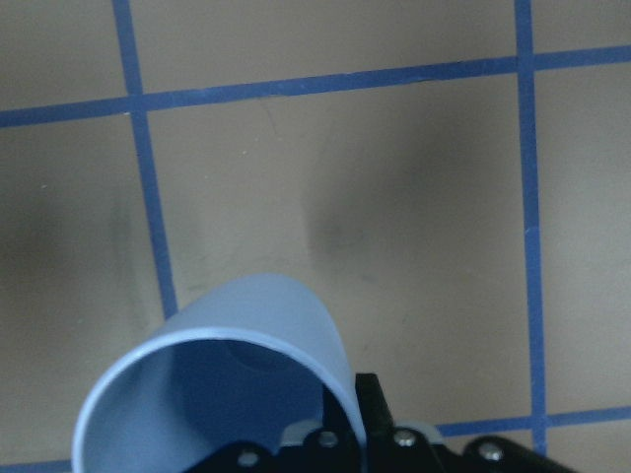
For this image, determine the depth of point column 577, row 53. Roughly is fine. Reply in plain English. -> Seen from the camera, point column 577, row 53 lies at a depth of 27 cm.
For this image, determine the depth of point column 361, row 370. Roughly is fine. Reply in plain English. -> Seen from the camera, point column 361, row 370 lies at a depth of 31 cm.
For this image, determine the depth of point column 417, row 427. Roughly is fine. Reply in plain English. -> Seen from the camera, point column 417, row 427 lies at a depth of 12 cm.
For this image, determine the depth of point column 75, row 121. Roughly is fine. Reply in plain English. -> Seen from the camera, point column 75, row 121 lies at a depth of 28 cm.
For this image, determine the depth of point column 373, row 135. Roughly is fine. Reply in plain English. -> Seen from the camera, point column 373, row 135 lies at a depth of 28 cm.
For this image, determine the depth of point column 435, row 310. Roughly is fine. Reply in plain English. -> Seen from the camera, point column 435, row 310 lies at a depth of 30 cm.
